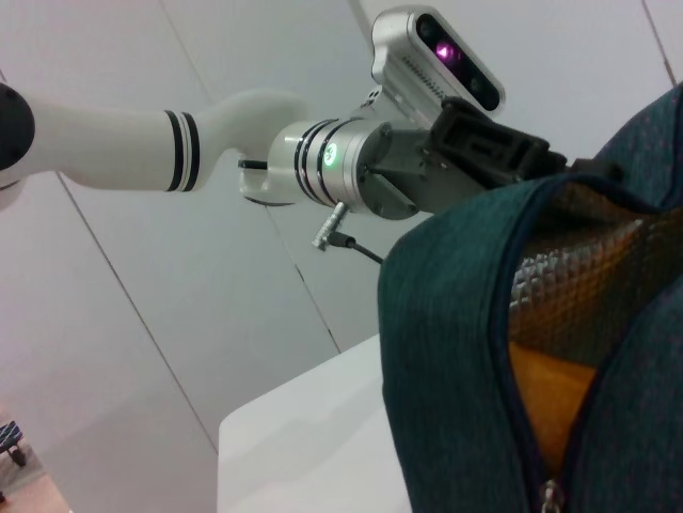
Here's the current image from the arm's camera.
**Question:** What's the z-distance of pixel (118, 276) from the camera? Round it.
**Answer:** It's 146 cm away.

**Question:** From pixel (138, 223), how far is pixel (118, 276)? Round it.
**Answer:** About 13 cm apart.

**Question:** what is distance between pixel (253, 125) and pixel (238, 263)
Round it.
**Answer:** ~102 cm

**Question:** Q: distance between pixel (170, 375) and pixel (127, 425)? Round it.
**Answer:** Somewhere around 15 cm.

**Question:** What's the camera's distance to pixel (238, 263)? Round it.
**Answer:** It's roughly 148 cm from the lens.

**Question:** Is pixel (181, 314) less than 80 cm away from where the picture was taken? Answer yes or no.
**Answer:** No.

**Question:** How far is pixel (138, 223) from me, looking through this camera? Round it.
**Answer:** The camera is 145 cm from pixel (138, 223).

